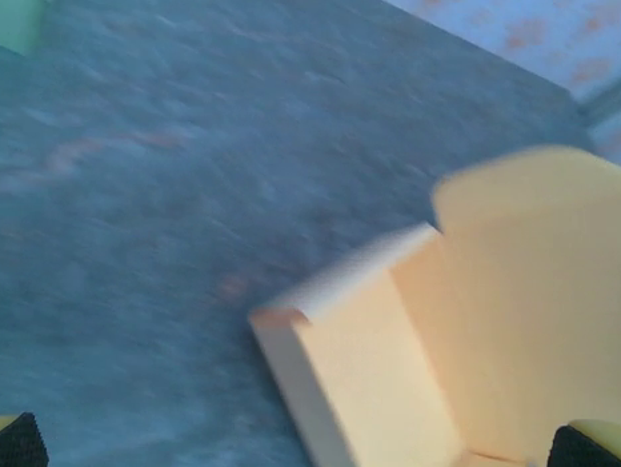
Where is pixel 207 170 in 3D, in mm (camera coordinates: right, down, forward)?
(-64, -39, 323)

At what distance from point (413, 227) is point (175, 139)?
19.4cm

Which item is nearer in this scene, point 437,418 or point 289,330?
point 289,330

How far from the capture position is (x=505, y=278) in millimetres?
262

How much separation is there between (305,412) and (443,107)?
1.214ft

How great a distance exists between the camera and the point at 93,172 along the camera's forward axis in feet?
0.914

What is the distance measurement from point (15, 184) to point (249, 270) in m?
0.130

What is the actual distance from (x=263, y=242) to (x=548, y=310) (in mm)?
161

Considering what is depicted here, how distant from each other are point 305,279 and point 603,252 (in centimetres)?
16.3

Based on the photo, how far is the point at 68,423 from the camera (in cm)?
21.7

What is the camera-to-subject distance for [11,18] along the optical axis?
0.269 m

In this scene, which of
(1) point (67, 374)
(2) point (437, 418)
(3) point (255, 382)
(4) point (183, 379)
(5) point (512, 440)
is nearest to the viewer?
(1) point (67, 374)

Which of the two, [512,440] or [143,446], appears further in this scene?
[512,440]

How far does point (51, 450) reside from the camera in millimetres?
209

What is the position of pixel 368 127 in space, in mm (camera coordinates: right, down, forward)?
(48, -87, 439)

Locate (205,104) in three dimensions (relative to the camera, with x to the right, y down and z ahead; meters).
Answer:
(-0.070, -0.085, 0.348)

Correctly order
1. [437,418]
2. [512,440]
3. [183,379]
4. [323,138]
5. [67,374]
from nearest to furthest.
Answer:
[67,374], [183,379], [512,440], [437,418], [323,138]

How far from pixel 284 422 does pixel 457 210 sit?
142 millimetres

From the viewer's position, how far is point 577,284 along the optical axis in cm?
23.9

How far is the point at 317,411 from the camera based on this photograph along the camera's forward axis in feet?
0.790

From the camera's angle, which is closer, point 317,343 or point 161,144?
point 317,343

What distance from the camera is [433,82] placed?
53.9 cm

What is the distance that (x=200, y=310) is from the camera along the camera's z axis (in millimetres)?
277
